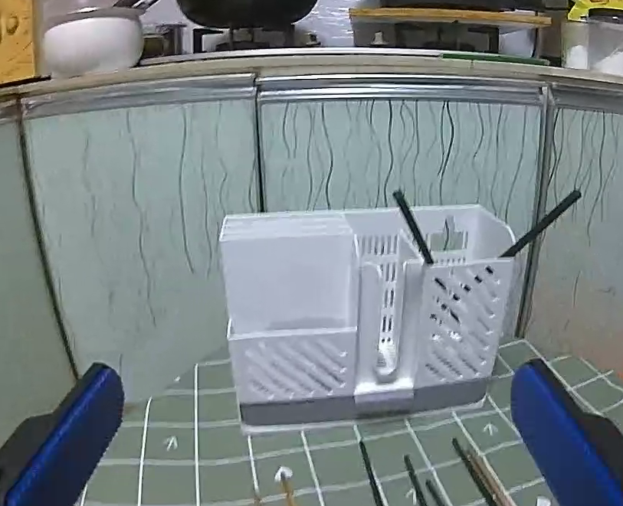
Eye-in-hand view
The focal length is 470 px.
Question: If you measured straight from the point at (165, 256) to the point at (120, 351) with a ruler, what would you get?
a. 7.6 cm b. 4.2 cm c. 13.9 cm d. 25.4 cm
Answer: d

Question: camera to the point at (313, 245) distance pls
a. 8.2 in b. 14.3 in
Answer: b

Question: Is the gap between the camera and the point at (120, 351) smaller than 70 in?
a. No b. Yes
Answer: b

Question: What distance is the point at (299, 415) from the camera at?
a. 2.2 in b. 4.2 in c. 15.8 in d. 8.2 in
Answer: c

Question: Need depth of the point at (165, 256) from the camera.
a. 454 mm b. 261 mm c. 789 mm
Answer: c

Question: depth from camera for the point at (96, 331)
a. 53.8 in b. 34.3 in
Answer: b

